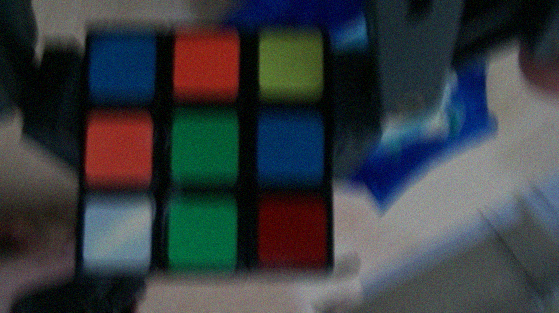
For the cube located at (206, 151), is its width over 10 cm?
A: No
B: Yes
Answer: A
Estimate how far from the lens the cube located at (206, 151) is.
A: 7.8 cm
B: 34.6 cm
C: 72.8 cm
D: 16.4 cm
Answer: A
